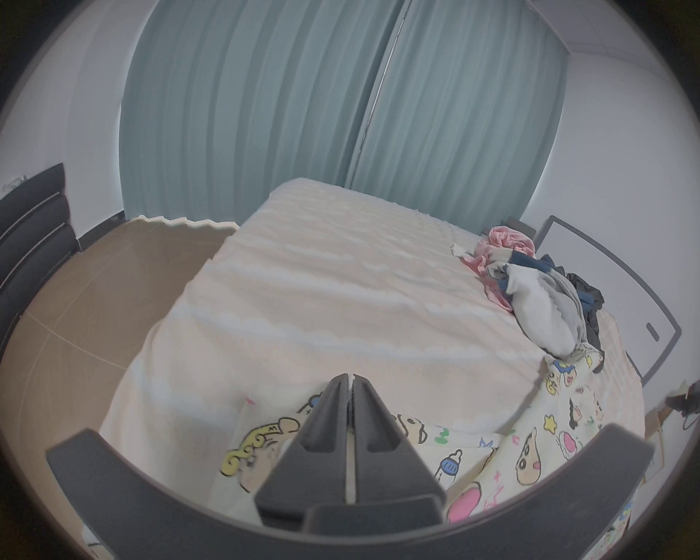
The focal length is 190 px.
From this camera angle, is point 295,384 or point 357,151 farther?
point 357,151

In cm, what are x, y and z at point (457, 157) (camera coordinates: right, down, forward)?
(73.7, -83.6, 104.1)

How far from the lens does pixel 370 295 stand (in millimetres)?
223

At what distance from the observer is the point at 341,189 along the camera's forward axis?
2.663 feet

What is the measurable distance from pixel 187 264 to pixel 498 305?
1157 millimetres

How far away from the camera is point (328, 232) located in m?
0.35

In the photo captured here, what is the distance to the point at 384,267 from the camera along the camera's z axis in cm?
29.5

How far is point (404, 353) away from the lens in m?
0.17

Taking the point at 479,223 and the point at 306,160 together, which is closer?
the point at 306,160

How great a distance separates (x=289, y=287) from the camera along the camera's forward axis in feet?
0.65

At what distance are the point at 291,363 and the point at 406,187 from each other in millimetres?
1284

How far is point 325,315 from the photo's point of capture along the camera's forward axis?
180 mm

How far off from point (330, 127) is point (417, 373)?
3.925 ft

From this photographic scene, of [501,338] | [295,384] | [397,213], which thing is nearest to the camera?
[295,384]

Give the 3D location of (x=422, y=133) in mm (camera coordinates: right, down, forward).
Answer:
(450, -898, 932)

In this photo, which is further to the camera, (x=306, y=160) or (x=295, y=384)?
(x=306, y=160)

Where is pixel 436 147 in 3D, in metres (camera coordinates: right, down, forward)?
(0.557, -0.850, 0.991)

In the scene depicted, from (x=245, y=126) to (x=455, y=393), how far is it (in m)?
1.35

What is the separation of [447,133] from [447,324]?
132.9 cm

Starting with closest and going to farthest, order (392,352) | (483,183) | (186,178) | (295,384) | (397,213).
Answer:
1. (295,384)
2. (392,352)
3. (397,213)
4. (186,178)
5. (483,183)

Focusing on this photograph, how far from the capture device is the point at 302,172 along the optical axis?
1019 mm

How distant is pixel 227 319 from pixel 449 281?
340 millimetres

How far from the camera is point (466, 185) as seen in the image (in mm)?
1171
